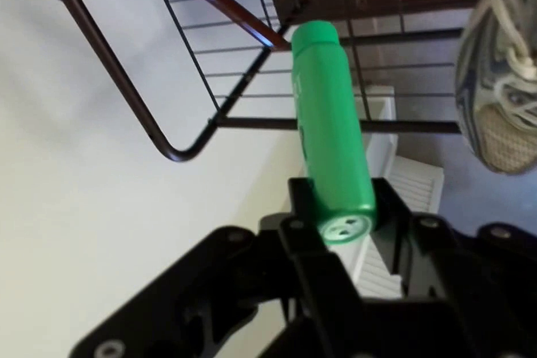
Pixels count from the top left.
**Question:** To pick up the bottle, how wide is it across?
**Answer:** It measures about 2.3 centimeters.

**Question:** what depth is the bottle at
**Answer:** Its depth is about 16.0 centimeters.

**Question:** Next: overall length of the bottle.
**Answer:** Approximately 9.6 centimeters.

